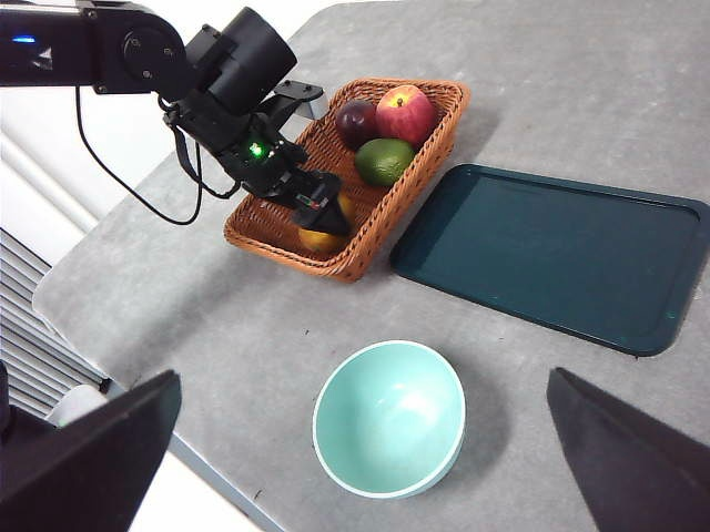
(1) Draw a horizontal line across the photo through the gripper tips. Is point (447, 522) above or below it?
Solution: below
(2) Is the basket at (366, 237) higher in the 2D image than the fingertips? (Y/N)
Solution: Y
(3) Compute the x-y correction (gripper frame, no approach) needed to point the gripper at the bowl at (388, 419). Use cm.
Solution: right: 2 cm / down: 20 cm
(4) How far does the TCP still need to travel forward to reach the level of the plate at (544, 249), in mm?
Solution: 342 mm
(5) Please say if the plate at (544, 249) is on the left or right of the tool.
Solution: right
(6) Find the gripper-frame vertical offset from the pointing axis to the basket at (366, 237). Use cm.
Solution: down: 8 cm
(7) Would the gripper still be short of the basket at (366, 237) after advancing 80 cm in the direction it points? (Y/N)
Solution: N
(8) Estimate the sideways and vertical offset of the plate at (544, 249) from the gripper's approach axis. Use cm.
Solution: right: 17 cm / down: 9 cm
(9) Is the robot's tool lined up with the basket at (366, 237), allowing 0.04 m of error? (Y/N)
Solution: N
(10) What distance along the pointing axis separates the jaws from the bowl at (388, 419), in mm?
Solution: 245 mm
